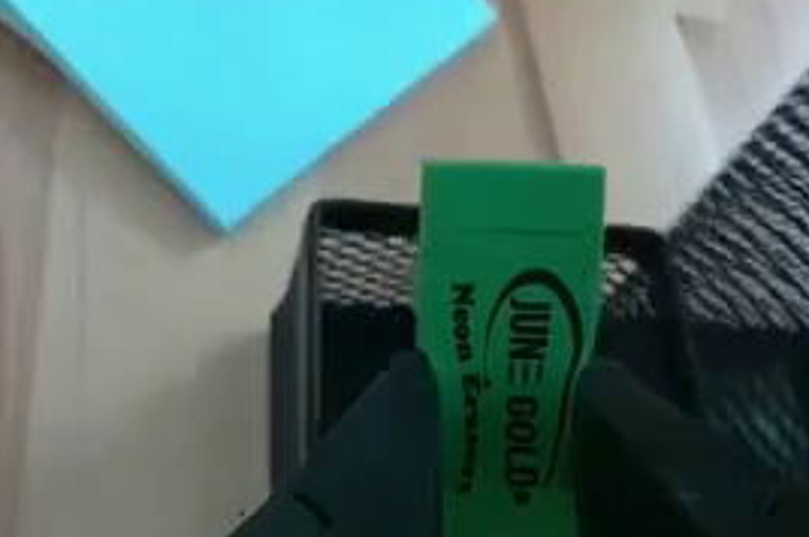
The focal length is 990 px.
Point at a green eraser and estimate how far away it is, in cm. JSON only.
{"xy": [514, 360], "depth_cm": 10.3}
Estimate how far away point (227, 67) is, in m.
0.17
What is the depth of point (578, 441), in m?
0.10
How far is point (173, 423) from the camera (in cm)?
14.7
